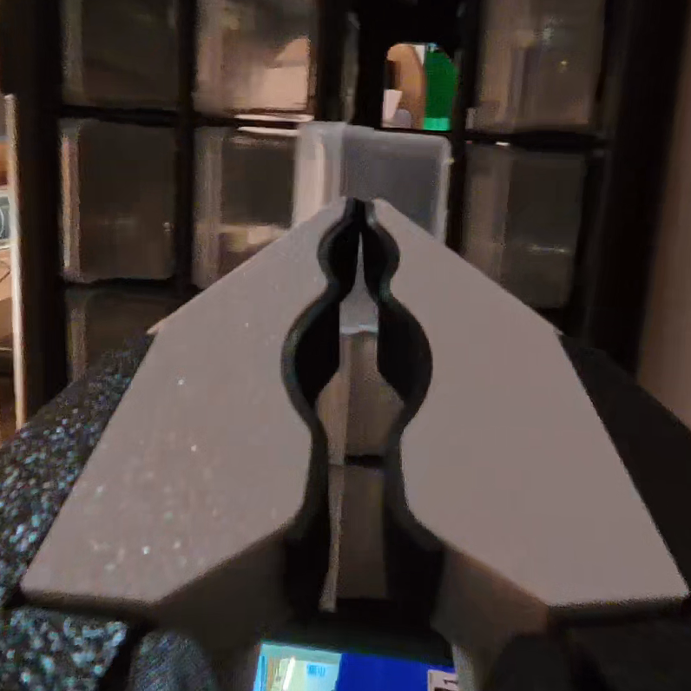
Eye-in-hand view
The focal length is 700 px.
Input: Which is closer to where the photo was taken from, the surface at (176, 221) or the surface at (425, 420)?
Output: surface at (425, 420)
Input: Which of the cabinet @ (655, 24) and the surface at (186, 330) is at the greater distance from the camera?
Output: cabinet @ (655, 24)
Input: which is nearer, the surface at (218, 455) or the surface at (483, 310)
Output: surface at (218, 455)
Input: What's the distance to the surface at (162, 413) from the camera position? (Unit: cm) Just the number.
Output: 8.6
Input: From where this photo was taken, how far away is the surface at (124, 139)? (Unit: cm) Just the number.
Output: 23.1
Input: Kindly provide the distance between the cabinet @ (655, 24) and the surface at (162, 413). (Unit: cm) Just the number.
Output: 19.0
